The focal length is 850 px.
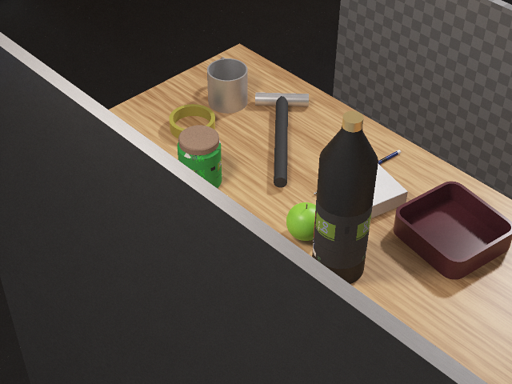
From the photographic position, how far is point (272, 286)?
95.3 centimetres

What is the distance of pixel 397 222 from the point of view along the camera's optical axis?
1.465 metres

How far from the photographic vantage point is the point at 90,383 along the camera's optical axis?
1.662 metres

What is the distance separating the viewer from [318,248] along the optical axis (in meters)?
1.366

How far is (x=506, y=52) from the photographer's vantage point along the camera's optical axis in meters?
1.858

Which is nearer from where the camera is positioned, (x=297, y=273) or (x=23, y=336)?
(x=297, y=273)

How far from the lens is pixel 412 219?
1510 millimetres

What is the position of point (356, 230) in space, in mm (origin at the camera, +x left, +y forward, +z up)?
(-155, 1315, -59)

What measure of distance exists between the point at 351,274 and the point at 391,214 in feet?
0.626

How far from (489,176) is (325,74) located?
1361 millimetres

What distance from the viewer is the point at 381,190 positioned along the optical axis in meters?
1.524

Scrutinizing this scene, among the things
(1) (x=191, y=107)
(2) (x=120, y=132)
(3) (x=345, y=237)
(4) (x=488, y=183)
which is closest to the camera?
(2) (x=120, y=132)

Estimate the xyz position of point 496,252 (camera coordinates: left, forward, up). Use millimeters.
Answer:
(-405, 1433, -102)

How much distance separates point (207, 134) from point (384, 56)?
0.779 meters

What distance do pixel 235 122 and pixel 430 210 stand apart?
1.442 ft

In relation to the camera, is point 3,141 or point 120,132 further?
point 3,141

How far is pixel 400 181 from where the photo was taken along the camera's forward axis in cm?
159.1
